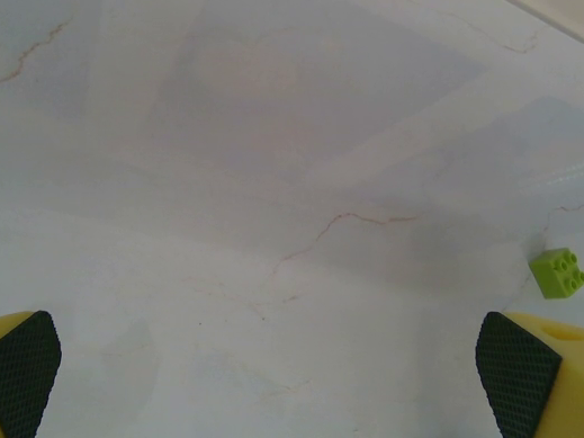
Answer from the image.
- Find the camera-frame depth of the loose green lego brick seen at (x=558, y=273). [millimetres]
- 356 mm
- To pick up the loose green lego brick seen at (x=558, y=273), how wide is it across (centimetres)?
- 3.5 cm
